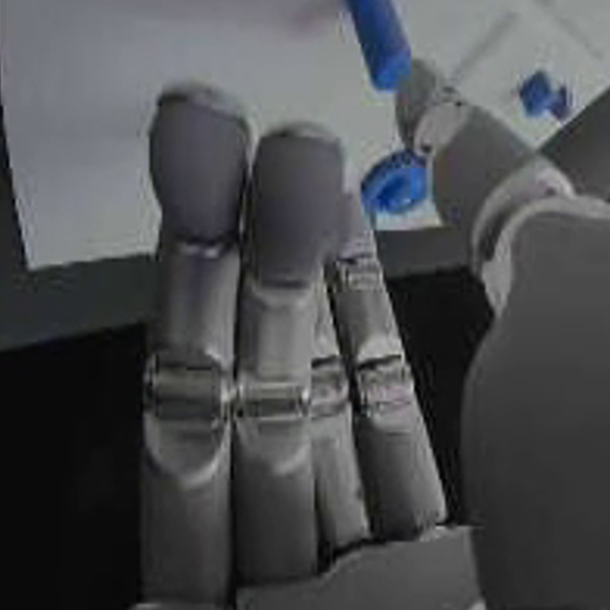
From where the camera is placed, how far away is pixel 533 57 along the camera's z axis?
0.215 metres

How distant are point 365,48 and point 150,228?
17.8cm

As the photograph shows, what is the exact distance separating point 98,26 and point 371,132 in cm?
16.6

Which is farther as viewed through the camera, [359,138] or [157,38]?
[359,138]

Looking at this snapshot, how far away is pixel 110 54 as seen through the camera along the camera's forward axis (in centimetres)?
15.1

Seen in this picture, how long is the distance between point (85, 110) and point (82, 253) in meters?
0.106

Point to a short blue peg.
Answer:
(375,26)

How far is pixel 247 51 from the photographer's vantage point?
173 mm

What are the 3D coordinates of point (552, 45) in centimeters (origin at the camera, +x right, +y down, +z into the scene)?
(14.4, -13.1, 20.5)

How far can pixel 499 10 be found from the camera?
0.180 metres

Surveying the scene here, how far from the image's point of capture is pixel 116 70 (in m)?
0.159

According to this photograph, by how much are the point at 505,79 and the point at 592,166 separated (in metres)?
0.314

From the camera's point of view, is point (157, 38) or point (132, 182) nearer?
point (157, 38)

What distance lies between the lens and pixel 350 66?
198mm

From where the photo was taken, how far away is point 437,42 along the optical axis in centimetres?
19.4

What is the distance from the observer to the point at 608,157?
42.3cm

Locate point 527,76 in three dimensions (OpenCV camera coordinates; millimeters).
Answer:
(139, -123, 230)
